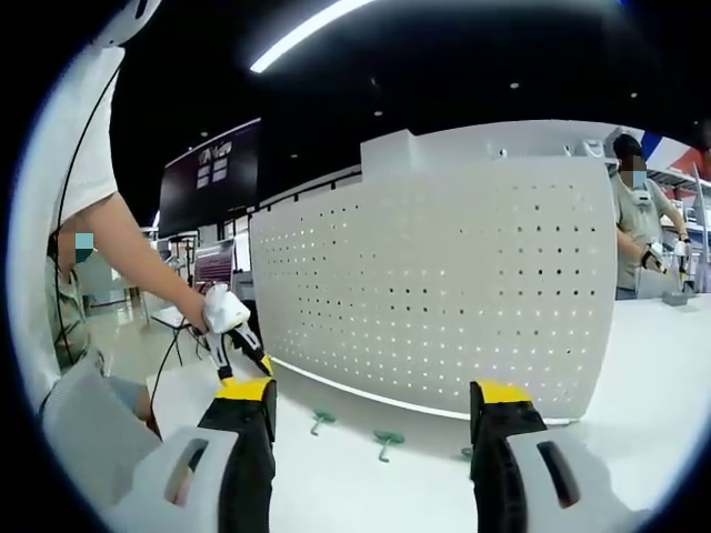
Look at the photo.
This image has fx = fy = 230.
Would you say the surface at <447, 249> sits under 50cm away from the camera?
yes
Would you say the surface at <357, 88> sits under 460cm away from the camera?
yes
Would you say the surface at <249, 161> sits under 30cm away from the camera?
no
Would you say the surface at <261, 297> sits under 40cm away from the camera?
no
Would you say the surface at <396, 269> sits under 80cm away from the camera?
yes
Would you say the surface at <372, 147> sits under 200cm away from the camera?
no
